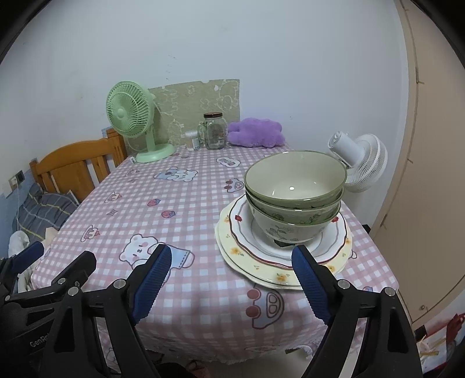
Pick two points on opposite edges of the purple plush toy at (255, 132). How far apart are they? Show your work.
Physical size ≈ 22.1 cm
Edge pixels: (227, 132), (282, 133)
Apparent size = √((282 − 227)² + (133 − 132)²) = 55 px
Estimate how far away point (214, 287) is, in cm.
21.8
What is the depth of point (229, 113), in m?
0.703
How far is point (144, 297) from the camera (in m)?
0.070
